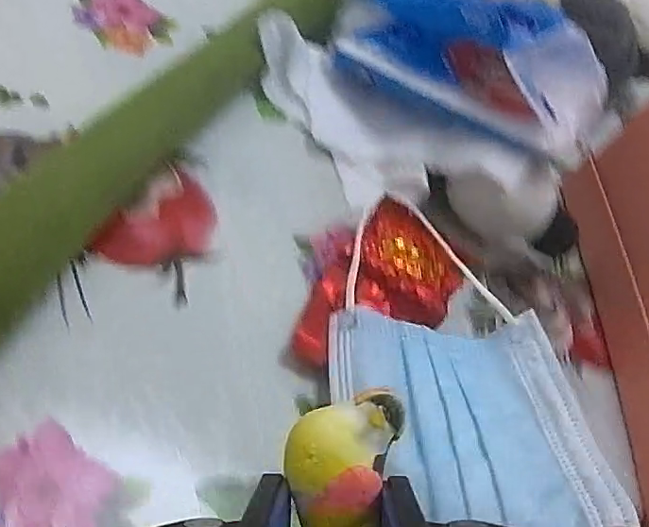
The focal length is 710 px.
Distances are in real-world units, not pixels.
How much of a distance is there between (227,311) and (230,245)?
0.03 meters

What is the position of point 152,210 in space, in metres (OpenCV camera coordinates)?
(-0.070, -0.022, 0.284)

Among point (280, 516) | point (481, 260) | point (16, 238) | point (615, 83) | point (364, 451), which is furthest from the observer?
point (615, 83)

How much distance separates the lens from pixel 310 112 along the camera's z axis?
0.37 m

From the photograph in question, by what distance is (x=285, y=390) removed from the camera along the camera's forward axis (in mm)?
261

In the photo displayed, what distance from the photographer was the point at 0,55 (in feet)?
0.95

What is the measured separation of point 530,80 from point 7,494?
11.38 inches

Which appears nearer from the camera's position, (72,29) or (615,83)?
(72,29)

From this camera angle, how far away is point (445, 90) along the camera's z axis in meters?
0.36

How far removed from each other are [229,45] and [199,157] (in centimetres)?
6.5

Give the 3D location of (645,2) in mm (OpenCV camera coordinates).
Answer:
(278, -235, 547)

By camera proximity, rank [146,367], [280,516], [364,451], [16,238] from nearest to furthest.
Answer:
[280,516] < [364,451] < [16,238] < [146,367]

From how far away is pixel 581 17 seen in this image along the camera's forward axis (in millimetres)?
445

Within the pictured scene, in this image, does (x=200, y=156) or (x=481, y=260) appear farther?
(x=481, y=260)

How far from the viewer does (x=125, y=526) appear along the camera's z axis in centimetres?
20.0

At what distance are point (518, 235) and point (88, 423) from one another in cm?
23.3

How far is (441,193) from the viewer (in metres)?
0.37

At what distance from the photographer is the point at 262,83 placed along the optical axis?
37.0cm

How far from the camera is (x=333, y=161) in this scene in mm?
363

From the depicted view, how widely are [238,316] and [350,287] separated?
0.178 feet

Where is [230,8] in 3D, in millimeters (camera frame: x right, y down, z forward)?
(-56, -154, 406)

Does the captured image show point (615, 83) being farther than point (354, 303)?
Yes

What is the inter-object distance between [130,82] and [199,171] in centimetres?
6.1
